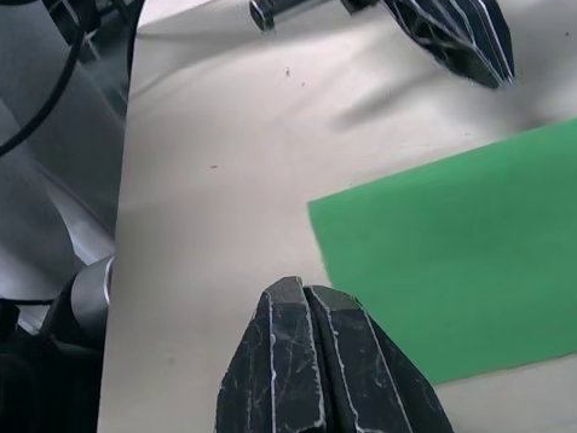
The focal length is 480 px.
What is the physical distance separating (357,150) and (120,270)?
0.445 ft

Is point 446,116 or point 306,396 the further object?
point 446,116

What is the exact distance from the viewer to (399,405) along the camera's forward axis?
0.201ft

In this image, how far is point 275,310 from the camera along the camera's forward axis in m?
0.075

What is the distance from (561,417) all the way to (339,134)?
0.152m

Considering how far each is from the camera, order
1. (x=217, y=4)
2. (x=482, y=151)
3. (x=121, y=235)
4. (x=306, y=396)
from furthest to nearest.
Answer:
1. (x=217, y=4)
2. (x=121, y=235)
3. (x=482, y=151)
4. (x=306, y=396)

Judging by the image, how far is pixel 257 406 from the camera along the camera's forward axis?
0.060 meters

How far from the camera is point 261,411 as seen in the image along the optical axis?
59mm

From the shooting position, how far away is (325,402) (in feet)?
0.199

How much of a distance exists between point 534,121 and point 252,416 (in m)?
0.188

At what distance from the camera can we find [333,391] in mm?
63

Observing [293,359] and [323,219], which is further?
[323,219]

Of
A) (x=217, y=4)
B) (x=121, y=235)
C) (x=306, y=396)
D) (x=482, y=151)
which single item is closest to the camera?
(x=306, y=396)

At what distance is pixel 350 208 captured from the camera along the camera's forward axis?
207 mm

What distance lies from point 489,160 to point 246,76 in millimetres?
158

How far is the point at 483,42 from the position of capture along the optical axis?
0.160 m

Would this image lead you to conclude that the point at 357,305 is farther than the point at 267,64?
No

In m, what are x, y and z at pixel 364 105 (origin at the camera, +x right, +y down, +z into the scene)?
(0.038, -0.056, 0.244)

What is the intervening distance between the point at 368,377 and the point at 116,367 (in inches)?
7.16

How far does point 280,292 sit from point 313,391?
2.4 centimetres

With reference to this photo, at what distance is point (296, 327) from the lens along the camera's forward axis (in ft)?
0.234

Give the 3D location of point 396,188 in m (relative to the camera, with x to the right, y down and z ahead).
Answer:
(0.046, -0.012, 0.205)

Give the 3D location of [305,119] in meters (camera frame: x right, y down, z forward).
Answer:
(0.009, -0.051, 0.253)
